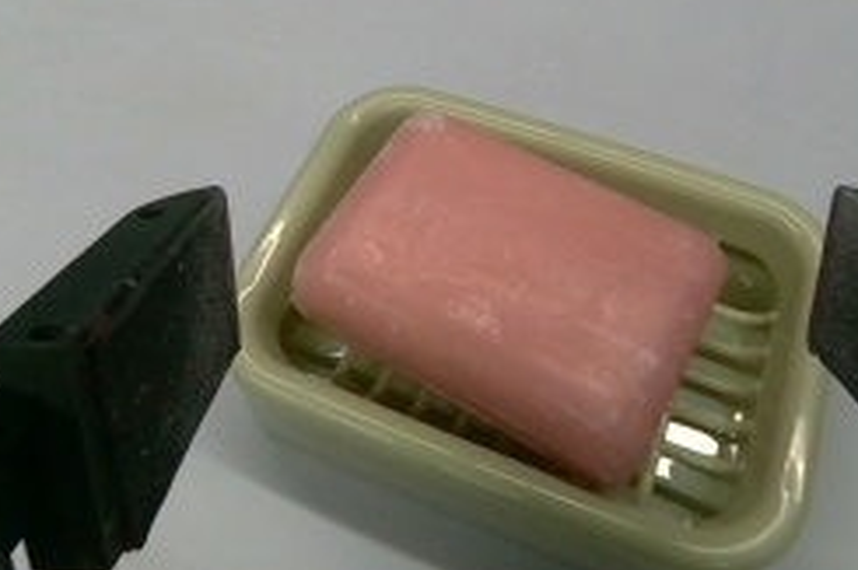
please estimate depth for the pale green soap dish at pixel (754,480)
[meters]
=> 0.144 m
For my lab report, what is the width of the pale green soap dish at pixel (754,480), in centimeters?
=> 12.1 cm
